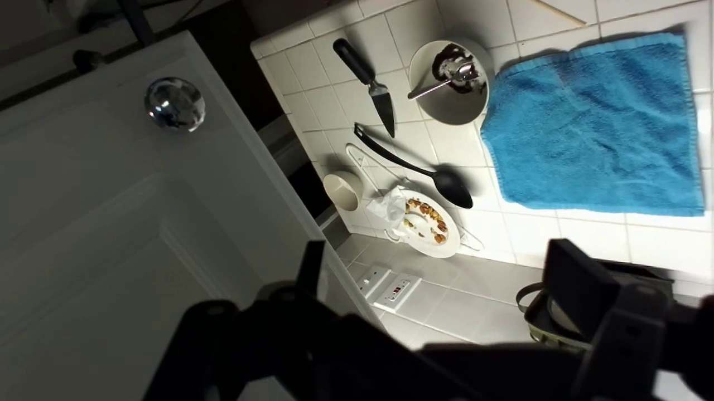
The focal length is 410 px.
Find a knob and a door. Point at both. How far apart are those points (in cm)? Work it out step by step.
Knob: pixel (175, 104), depth ~ 23.2 cm
Door: pixel (123, 234), depth ~ 22.1 cm
Gap in the image plane ~ 7.6 cm
Depth gap = 23.2 - 22.1 = 1.1 cm
Distance = sqrt(gap in the image plane**2 + depth gap**2) = sqrt(7.6**2 + 1.1**2) = 7.7 cm
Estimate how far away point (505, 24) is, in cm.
60.8
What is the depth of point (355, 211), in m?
1.24
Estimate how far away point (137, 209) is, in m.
0.23
